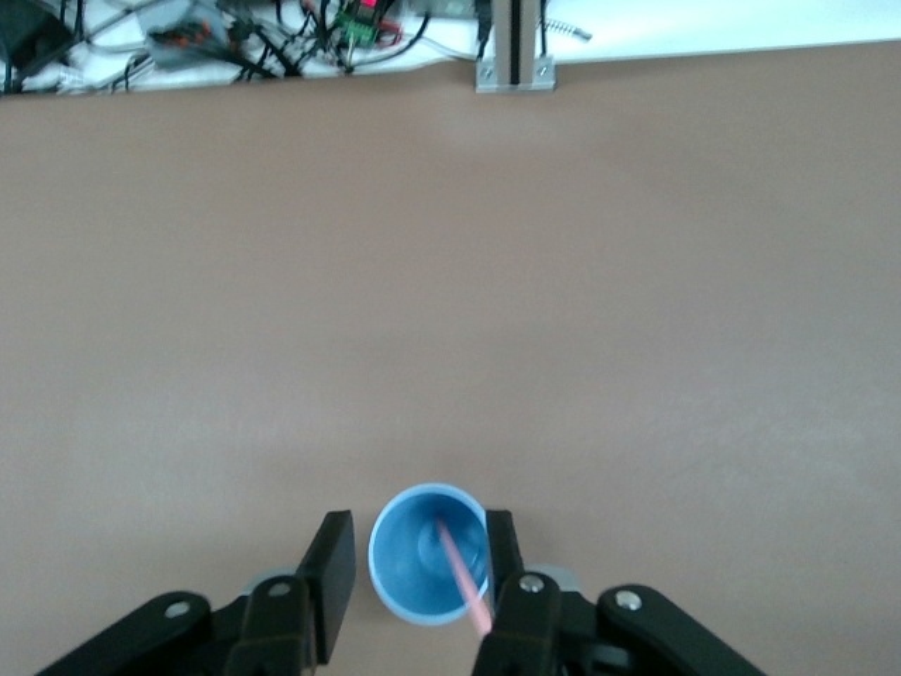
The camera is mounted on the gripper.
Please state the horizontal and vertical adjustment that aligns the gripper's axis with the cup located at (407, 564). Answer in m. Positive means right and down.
(-0.020, 0.123)
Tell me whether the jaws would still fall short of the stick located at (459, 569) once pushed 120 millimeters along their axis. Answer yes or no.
yes
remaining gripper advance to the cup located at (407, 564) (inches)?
8.1
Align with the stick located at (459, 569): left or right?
right
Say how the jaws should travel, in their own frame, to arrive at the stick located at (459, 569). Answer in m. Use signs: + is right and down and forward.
(0.016, 0.119, 0.193)
